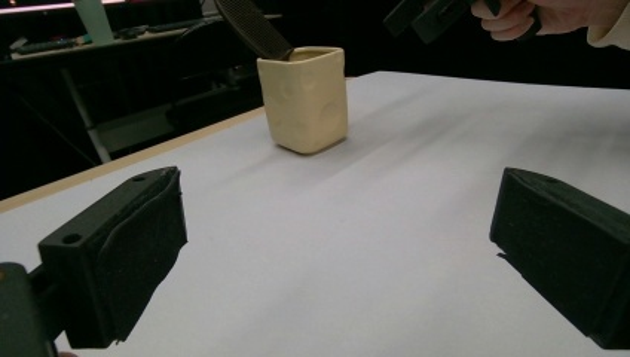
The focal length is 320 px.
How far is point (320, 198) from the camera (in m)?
0.311
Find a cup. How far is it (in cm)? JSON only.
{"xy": [302, 81], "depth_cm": 34.3}
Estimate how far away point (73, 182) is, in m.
0.429
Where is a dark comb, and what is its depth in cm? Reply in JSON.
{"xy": [245, 18], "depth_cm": 36.0}
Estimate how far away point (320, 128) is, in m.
0.376
